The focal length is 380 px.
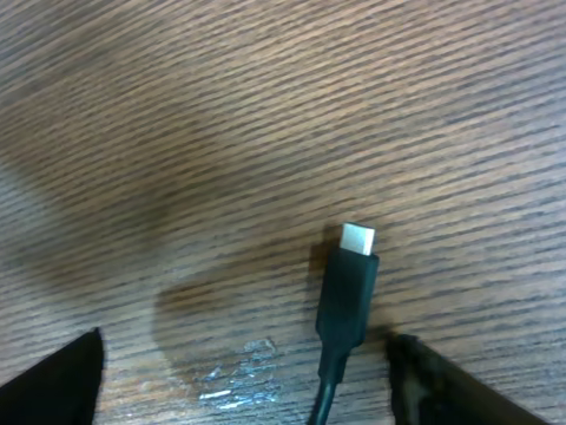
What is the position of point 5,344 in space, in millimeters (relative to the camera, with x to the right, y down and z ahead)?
(-93, 44, 119)

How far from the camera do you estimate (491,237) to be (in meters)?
0.10

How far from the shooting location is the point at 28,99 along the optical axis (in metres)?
0.11

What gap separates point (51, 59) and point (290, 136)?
0.249 feet

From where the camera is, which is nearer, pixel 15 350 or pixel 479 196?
pixel 479 196

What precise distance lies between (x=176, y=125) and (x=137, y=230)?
0.03 meters

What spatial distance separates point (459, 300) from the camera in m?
0.10

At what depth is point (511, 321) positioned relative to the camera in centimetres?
9.6

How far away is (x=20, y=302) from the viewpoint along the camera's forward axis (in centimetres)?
11.7

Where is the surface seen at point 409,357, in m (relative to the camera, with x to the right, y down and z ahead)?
(0.028, 0.032, 0.087)

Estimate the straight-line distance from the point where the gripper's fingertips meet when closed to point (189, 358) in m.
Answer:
0.03

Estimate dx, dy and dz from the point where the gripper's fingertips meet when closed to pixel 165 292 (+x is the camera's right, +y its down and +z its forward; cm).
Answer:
(-2.5, -1.1, 1.4)

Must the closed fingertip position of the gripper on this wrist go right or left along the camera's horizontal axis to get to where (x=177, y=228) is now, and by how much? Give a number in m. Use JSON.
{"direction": "left", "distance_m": 0.021}

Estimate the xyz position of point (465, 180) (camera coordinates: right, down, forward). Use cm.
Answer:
(4.3, -0.8, 9.5)

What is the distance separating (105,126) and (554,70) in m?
0.11

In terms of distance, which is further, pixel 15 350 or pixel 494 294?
pixel 15 350

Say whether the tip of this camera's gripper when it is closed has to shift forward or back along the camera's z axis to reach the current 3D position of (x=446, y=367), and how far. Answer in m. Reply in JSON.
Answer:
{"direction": "back", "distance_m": 0.018}

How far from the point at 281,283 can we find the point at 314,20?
0.223 ft

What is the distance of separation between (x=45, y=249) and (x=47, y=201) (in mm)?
15

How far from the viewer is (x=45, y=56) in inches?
4.24

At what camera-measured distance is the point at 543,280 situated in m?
0.09

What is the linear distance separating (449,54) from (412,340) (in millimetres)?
67

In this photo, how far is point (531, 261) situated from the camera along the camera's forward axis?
0.09m

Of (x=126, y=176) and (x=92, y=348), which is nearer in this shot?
(x=92, y=348)

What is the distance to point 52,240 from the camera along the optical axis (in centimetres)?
11.3
